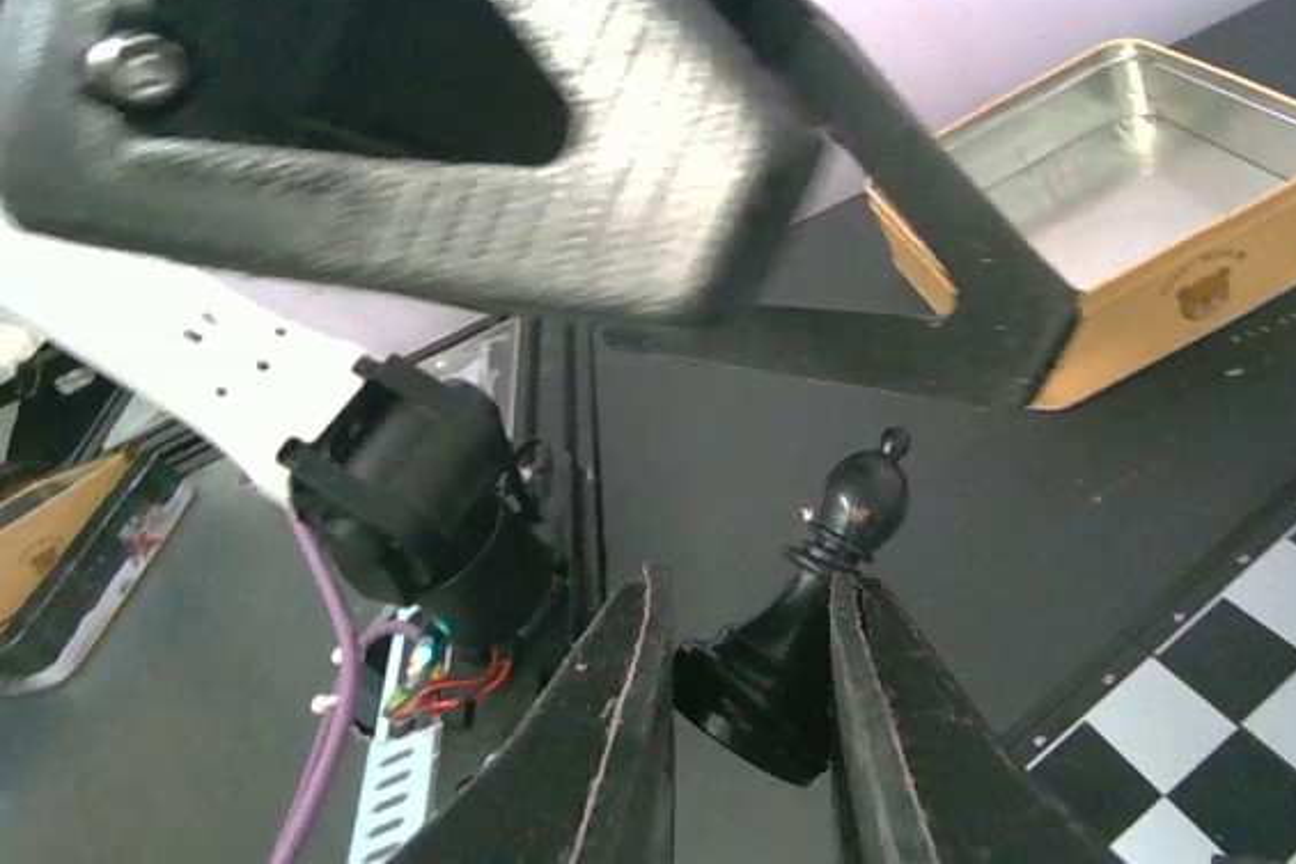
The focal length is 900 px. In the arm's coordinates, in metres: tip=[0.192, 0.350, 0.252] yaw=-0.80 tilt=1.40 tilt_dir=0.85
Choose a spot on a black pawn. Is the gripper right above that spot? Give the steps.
Black pawn: pixel (751, 686)
Spot straight below the gripper: (750, 628)
Offset right in the image ≈ 0.000 m
Offset up in the image ≈ -0.007 m
Image right, in the arm's axes = (cos(yaw), sin(yaw)) = (cos(-0.80), sin(-0.80)) = (0.697, -0.717)
Image up, in the arm's axes = (-sin(yaw), cos(yaw)) = (0.717, 0.697)
Move = offset right × image right + offset up × image up = 0.000 × (0.697, -0.717) + (-0.007) × (0.717, 0.697) = (-0.005, -0.005) m
Target = tip + move = (0.192, 0.350) + (-0.005, -0.005) = (0.187, 0.345) m
Length of the move = √((-0.005)² + (-0.005)²) = 0.007 m
Lined up (within 0.02 m)? 0.007 < 0.02, so yes
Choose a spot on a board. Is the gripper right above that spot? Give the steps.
Board: pixel (1281, 716)
Spot straight below the gripper: (750, 628)
Offset right in the image ≈ 0.081 m
Offset up in the image ≈ 0.092 m (as if seen from straight overhead; perspective puts the point's pixel below the landing spot)
Image right, in the arm's axes = (cos(yaw), sin(yaw)) = (cos(-0.80), sin(-0.80)) = (0.697, -0.717)
Image up, in the arm's axes = (-sin(yaw), cos(yaw)) = (0.717, 0.697)
Move = offset right × image right + offset up × image up = 0.081 × (0.697, -0.717) + 0.092 × (0.717, 0.697) = (0.122, 0.006) m
Target = tip + move = (0.192, 0.350) + (0.122, 0.006) = (0.314, 0.356) m
Length of the move = √(0.122² + 0.006²) = 0.122 m
Lined up (within 0.02 m)? 0.122 ≥ 0.02, so no
